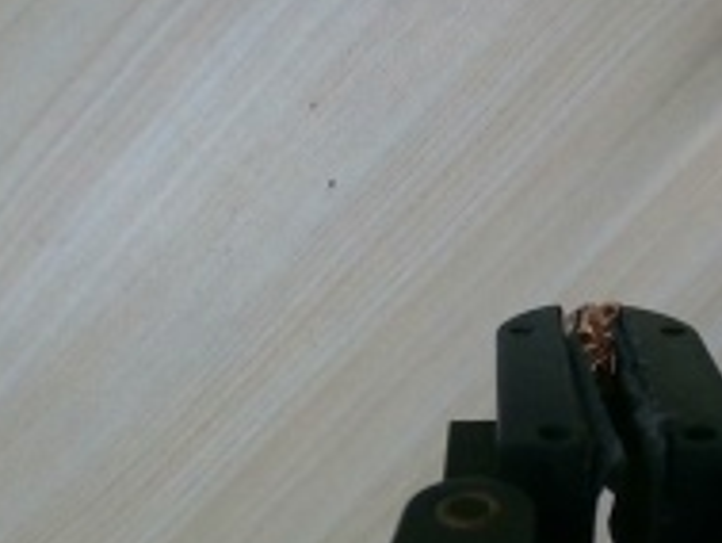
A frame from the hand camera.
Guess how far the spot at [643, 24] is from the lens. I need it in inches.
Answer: 7.7 inches
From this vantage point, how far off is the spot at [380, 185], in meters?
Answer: 0.208 meters
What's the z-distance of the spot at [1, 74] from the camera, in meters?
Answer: 0.222 meters
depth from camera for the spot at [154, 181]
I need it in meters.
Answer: 0.217 meters
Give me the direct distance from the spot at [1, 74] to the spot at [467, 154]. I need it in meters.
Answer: 0.114 meters
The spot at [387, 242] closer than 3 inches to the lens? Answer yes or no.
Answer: no
